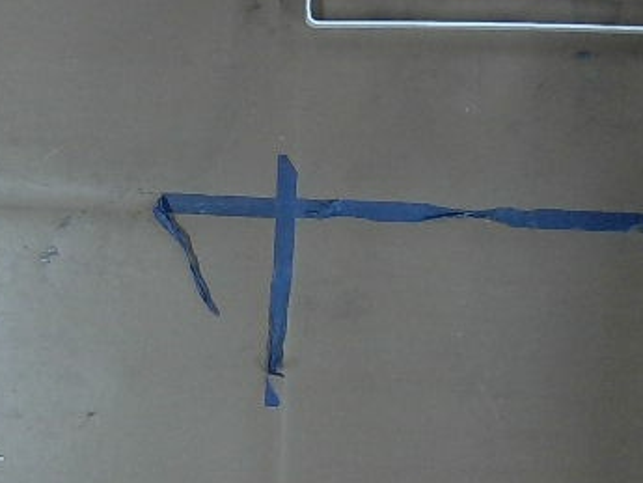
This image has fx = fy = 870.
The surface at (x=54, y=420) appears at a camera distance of 43.6 cm.
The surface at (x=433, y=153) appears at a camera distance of 43.8 cm.
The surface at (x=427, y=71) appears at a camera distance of 43.3 cm.
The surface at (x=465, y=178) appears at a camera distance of 44.1 cm.
